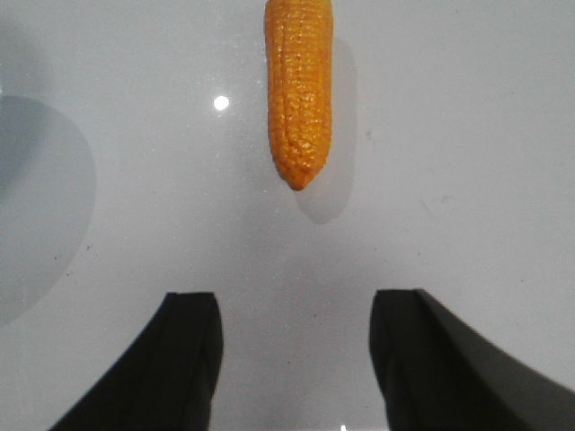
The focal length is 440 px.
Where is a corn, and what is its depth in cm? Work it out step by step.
Pixel: (298, 24)
Opposite edges: (268, 95), (330, 95)
Size in pixels = 330 - 268 = 62 px
Actual size: about 3.6 cm
Distance = focal length * actual size / size in pixels = 440 * 3.6 / 62 = 25.5 cm
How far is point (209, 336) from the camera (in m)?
0.098
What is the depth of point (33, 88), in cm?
33.4
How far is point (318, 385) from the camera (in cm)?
24.9
